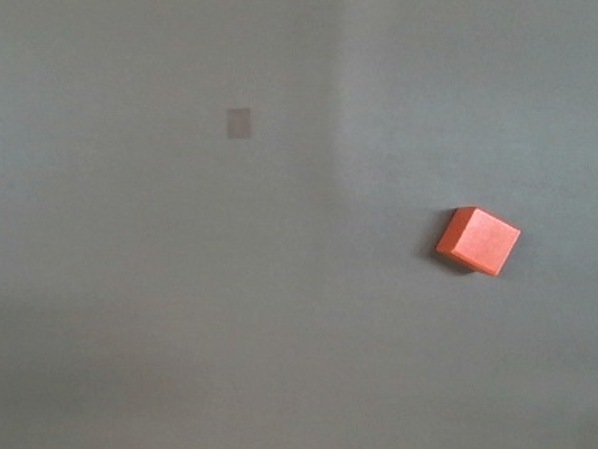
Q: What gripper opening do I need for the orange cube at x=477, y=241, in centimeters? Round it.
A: about 6 cm
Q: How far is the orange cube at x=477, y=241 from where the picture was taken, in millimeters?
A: about 560 mm
